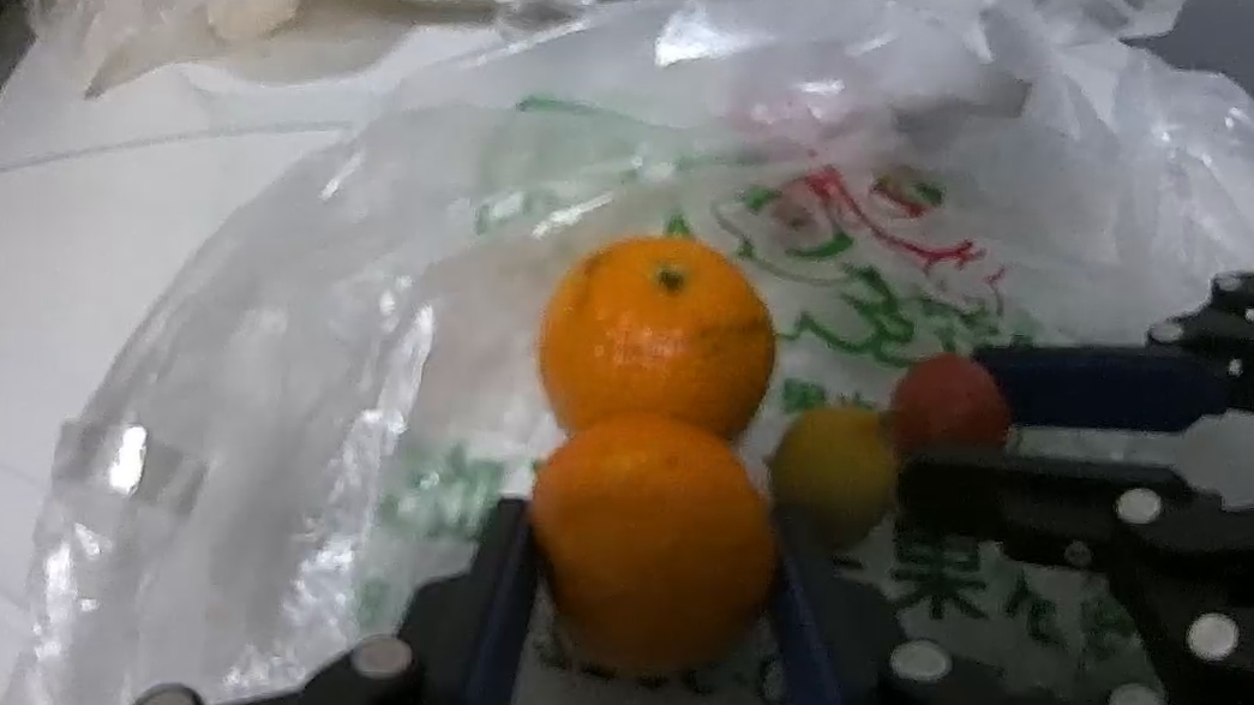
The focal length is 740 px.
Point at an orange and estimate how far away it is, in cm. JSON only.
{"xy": [647, 515], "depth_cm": 9.8}
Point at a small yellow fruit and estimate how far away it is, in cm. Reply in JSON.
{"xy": [833, 466], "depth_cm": 12.7}
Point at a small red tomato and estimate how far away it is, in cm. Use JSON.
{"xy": [947, 395], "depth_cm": 13.6}
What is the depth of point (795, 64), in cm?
13.7
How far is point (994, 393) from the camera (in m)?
0.137
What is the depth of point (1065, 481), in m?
0.107
